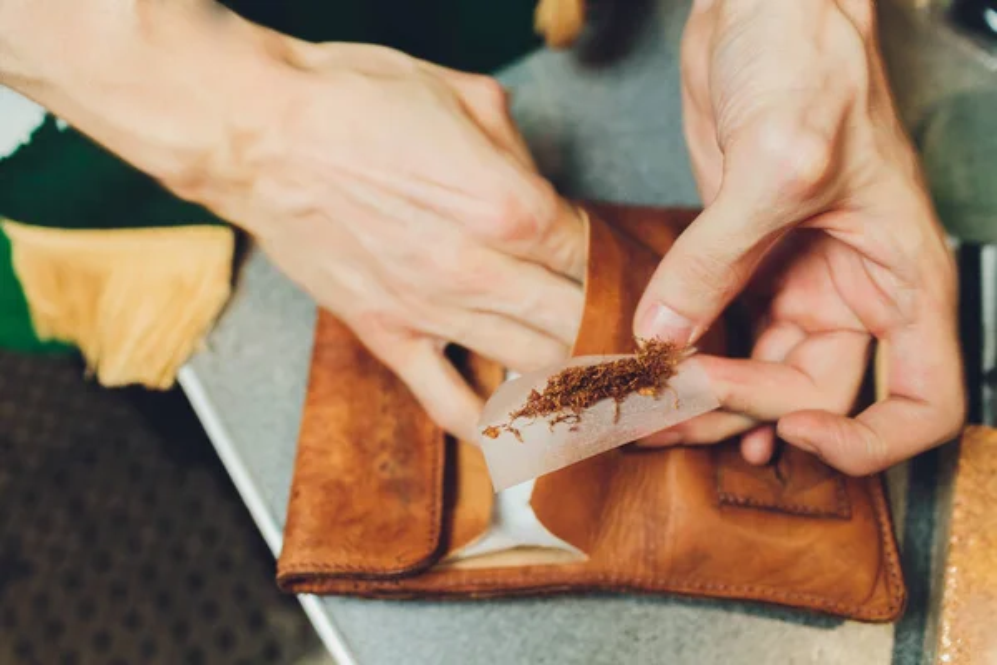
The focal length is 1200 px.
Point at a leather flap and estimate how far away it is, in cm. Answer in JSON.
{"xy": [361, 467], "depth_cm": 36.8}
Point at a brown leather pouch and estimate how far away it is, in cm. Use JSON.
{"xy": [592, 504], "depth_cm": 35.4}
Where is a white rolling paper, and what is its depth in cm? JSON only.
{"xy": [589, 424], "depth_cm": 32.8}
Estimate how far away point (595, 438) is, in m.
0.327
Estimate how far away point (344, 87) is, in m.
0.369
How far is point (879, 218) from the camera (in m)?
0.340
